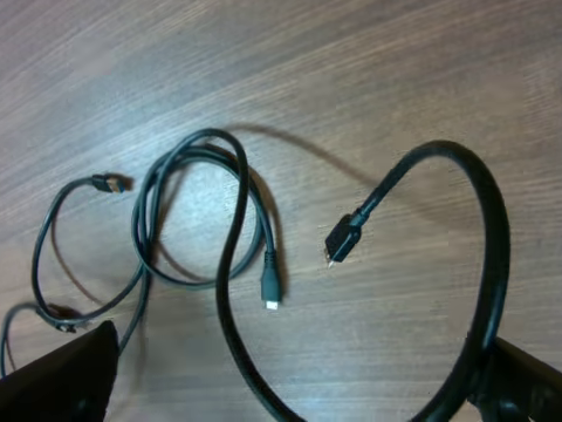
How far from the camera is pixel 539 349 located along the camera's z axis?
22.6 centimetres

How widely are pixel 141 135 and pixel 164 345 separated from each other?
18.6 cm

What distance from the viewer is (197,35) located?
28.0 cm

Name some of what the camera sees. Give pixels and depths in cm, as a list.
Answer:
- free connector [342,244]: 26.1 cm

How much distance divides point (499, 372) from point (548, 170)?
0.177 m

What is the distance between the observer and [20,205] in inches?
15.35

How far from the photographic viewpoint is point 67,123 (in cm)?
34.5

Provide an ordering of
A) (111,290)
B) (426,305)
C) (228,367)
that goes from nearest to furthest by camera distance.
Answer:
(426,305) < (228,367) < (111,290)

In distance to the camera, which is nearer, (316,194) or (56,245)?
(316,194)

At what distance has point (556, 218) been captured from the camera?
0.692 ft

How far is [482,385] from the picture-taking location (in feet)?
0.279

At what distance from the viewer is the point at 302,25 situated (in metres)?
0.248

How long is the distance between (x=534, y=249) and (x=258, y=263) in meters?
0.184

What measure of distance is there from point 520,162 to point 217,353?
0.879 ft

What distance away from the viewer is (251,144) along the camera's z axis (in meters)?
0.278

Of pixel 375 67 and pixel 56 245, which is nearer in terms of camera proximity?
pixel 375 67

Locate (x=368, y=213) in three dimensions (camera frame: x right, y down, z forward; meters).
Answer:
(0.058, 0.002, 0.249)

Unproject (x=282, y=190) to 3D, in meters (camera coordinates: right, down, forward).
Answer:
(0.002, -0.015, 0.275)
